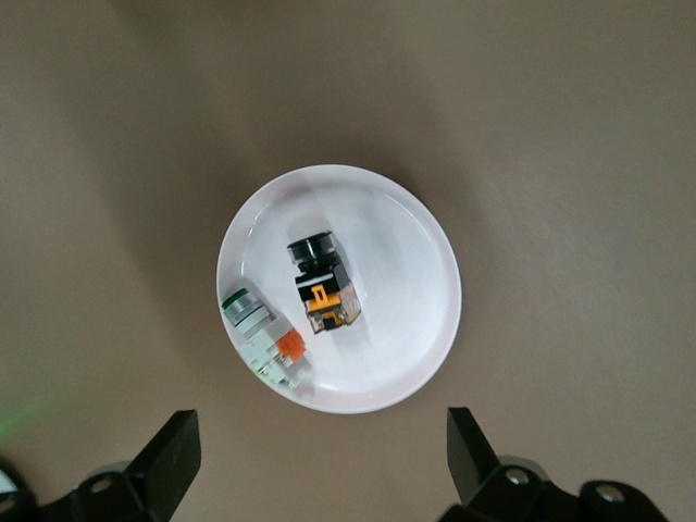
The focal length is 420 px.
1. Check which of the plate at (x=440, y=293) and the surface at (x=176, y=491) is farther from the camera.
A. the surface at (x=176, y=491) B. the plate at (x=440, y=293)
B
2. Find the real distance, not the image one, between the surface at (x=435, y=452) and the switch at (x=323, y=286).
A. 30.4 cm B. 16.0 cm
B
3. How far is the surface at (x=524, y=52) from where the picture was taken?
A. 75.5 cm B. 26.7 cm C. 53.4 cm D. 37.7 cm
B
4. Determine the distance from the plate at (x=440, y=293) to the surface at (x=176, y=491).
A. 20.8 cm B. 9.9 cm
A
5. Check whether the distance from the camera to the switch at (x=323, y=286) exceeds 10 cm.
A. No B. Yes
B
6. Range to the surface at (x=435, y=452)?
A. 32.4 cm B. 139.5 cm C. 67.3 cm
A
